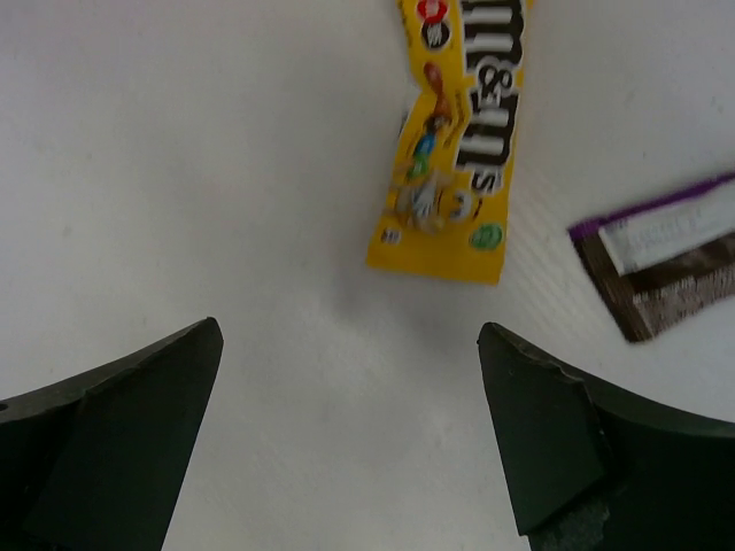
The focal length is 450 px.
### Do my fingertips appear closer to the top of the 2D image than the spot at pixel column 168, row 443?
Yes.

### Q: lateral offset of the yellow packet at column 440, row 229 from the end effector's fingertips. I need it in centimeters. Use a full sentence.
The left-right offset of the yellow packet at column 440, row 229 with respect to the end effector is 3.8 centimeters right.

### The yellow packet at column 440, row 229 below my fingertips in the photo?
No.

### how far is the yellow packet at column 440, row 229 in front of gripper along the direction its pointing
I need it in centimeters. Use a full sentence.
Along the gripper's pointing direction, the yellow packet at column 440, row 229 lies ahead of the fingertips by 6.4 centimeters.

